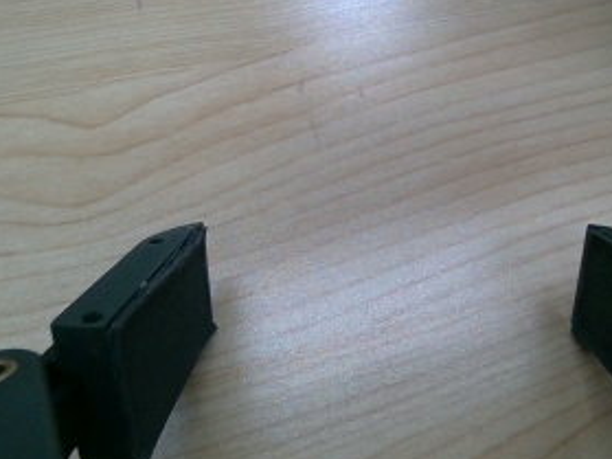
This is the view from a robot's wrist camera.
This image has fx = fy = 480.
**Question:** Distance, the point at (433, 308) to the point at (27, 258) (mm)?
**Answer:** 93 mm

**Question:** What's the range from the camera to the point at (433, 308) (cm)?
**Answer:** 10 cm

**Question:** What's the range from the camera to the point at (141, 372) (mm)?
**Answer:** 67 mm

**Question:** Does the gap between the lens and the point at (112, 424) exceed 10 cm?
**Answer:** No

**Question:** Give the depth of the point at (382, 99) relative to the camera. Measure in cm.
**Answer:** 13 cm

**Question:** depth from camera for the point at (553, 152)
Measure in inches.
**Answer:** 5 in

